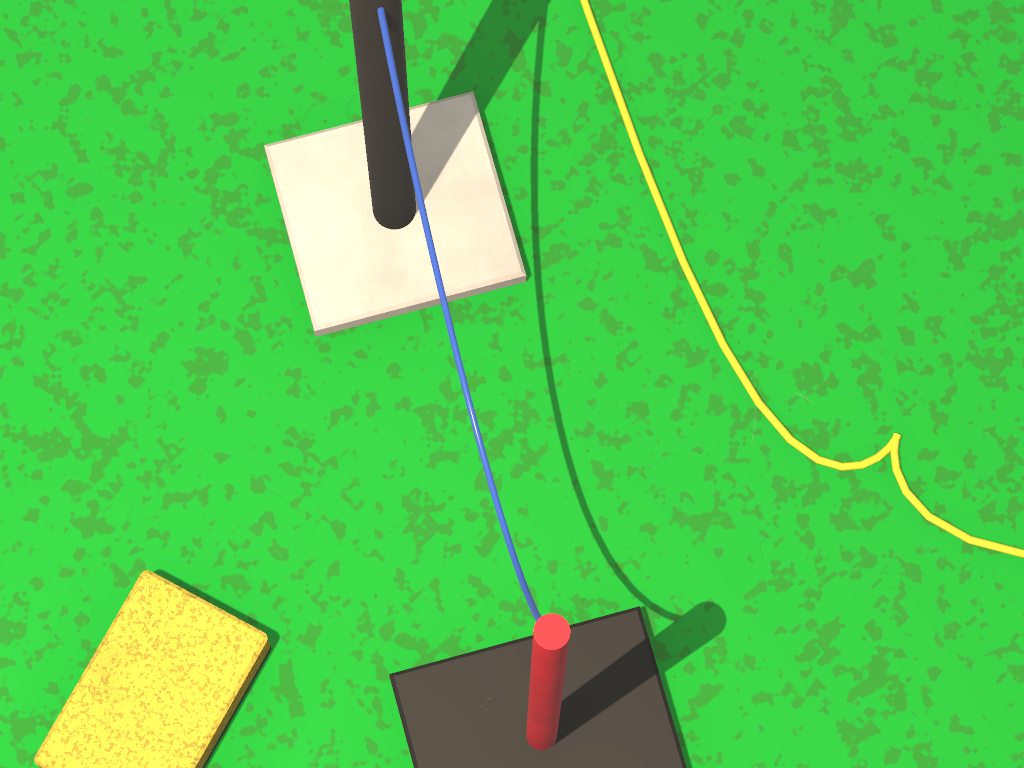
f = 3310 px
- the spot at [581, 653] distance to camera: 5.3 feet
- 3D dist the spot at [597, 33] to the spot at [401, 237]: 0.5 feet
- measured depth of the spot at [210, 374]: 5.5 feet
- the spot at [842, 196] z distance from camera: 5.5 feet
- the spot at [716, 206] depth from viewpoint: 5.5 feet
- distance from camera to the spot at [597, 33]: 5.6 feet
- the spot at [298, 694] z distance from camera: 5.3 feet
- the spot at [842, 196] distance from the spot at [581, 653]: 0.9 feet
